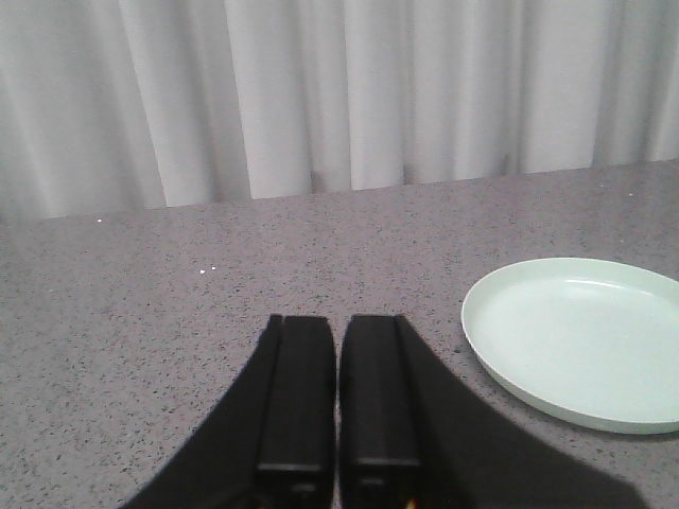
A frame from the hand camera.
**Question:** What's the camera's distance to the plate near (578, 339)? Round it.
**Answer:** 15 inches

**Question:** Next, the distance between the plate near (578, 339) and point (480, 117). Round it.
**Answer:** 14 inches

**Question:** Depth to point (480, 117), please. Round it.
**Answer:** 26 inches

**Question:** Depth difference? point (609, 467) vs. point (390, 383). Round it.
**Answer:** 8 inches

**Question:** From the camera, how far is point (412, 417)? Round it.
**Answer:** 3 inches

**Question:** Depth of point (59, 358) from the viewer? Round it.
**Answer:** 17 inches

